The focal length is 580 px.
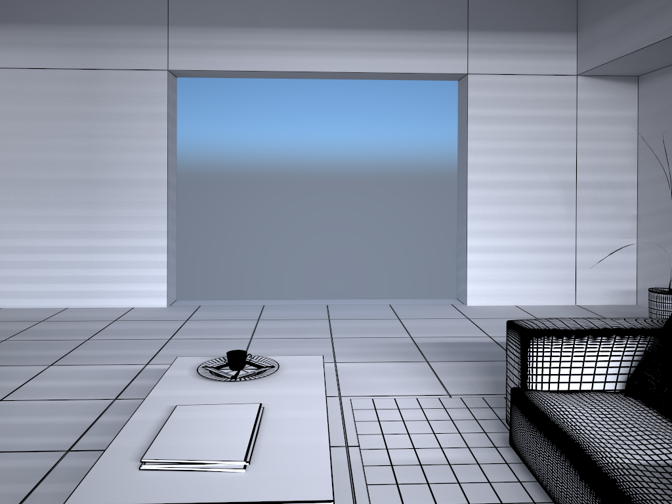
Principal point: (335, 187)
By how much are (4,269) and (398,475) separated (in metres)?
4.53

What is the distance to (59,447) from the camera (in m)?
2.53

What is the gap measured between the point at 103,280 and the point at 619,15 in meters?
5.11

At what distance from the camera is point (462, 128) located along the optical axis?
5723mm

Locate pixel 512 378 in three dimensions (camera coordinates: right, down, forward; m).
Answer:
(0.77, 0.84, 2.53)

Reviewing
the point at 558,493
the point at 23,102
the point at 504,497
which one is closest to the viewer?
the point at 558,493

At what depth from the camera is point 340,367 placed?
12.0ft

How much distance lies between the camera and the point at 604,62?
5.07m

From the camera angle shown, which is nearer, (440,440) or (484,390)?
(440,440)

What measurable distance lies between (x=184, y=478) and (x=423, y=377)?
2215 millimetres

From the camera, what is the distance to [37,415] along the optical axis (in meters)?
2.88

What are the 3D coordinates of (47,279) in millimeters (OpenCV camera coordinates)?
(-2678, 856, 5371)

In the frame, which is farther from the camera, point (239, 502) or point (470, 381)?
point (470, 381)

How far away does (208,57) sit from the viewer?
543cm

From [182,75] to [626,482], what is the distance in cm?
502

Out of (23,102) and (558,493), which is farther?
(23,102)

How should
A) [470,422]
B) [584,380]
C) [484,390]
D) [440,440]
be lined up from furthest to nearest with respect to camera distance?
[484,390], [470,422], [440,440], [584,380]

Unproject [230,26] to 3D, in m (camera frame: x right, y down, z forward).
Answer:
(-1.00, -1.51, 5.43)

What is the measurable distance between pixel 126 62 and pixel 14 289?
235 centimetres

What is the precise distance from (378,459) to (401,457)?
0.32 feet

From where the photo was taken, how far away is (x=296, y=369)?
2.40 meters

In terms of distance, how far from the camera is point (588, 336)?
7.96 feet

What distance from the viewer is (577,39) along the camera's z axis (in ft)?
18.3
